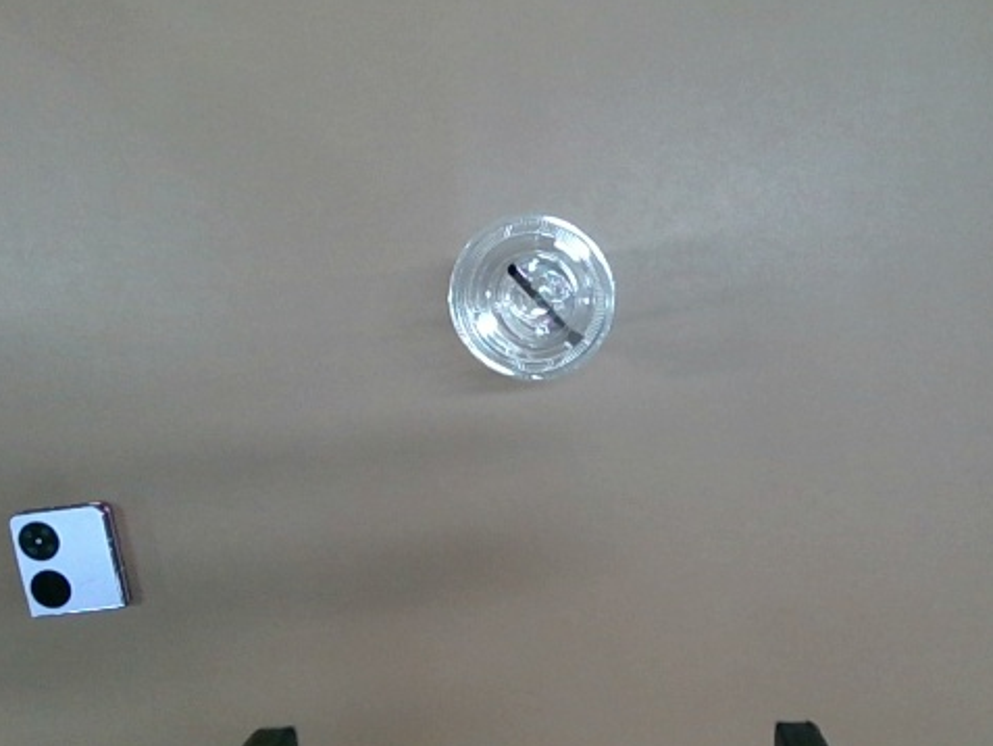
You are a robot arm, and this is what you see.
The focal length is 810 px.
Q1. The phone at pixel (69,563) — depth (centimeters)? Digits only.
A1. 62.6

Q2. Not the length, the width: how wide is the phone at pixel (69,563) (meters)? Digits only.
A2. 0.079

